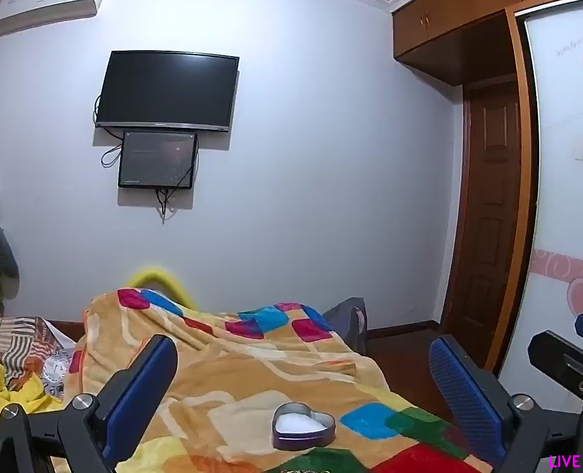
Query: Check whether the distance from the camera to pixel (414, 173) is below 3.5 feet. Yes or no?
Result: No
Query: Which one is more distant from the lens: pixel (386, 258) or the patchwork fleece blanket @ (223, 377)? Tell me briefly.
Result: The farther one is pixel (386, 258).
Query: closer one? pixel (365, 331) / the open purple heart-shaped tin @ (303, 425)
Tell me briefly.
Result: The closer one is the open purple heart-shaped tin @ (303, 425).
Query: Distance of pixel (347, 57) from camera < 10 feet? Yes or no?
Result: Yes
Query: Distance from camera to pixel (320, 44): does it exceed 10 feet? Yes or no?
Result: No
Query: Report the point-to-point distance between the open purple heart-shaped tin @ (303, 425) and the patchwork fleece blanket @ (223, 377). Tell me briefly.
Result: Roughly 0.6 feet.
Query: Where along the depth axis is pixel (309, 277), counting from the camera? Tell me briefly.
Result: Estimated at 6.1 feet.
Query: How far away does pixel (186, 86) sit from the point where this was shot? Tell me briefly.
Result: 4.5 feet, roughly.
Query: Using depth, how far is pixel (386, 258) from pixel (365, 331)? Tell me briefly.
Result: 1.9 feet
